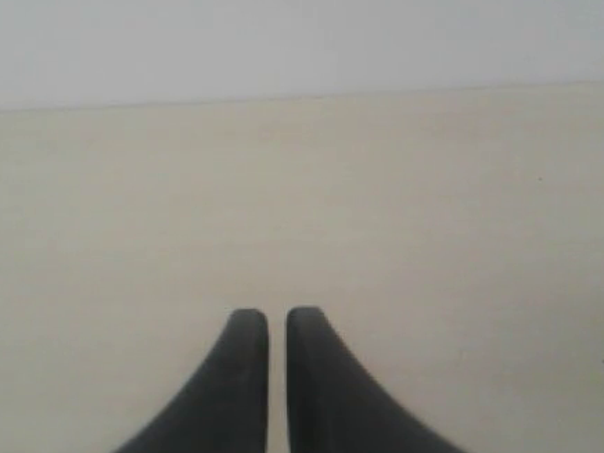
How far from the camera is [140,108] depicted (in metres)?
0.682

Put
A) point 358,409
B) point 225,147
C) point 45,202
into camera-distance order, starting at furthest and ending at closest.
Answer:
point 225,147, point 45,202, point 358,409

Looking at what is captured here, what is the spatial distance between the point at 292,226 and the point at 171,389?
164 millimetres

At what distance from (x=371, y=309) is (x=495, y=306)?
0.071 meters

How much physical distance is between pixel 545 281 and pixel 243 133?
307 millimetres

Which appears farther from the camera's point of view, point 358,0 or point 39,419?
point 358,0

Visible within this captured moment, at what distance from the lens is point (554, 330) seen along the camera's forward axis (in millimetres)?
387

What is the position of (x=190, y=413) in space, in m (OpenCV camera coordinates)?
(-0.013, 0.022, 0.081)

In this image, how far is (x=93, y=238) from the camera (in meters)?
0.486

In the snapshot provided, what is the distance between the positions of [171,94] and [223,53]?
0.071 metres

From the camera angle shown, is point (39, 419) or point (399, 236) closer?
point (39, 419)

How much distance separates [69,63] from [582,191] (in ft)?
1.554

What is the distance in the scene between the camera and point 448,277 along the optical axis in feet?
1.412

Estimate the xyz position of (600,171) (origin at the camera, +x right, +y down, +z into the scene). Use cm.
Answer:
(22.6, -4.3, 52.9)

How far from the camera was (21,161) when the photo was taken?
59.7 cm

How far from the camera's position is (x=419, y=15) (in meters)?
0.625

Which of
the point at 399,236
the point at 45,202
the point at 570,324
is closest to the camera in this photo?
the point at 570,324

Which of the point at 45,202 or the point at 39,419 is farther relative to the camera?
the point at 45,202

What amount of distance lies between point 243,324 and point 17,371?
0.312m

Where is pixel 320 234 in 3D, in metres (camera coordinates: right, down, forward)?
(0.013, 0.006, 0.477)

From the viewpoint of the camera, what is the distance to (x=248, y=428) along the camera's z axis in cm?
7.7

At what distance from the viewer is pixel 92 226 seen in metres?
0.501

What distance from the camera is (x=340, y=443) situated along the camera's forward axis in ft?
0.241
